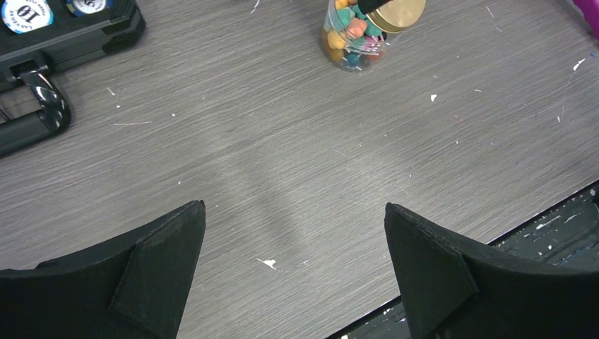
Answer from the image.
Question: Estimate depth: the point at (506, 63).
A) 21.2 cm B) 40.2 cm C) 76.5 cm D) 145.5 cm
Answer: B) 40.2 cm

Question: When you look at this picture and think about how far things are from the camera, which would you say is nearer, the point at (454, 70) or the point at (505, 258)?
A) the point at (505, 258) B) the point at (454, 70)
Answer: A) the point at (505, 258)

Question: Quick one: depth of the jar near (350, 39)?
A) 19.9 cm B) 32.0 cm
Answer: B) 32.0 cm

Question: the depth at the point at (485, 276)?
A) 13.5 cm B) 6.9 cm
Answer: B) 6.9 cm

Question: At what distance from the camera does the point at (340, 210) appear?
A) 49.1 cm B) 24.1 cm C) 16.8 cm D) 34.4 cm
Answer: D) 34.4 cm

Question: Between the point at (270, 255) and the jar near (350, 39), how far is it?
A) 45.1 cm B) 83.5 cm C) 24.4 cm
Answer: C) 24.4 cm

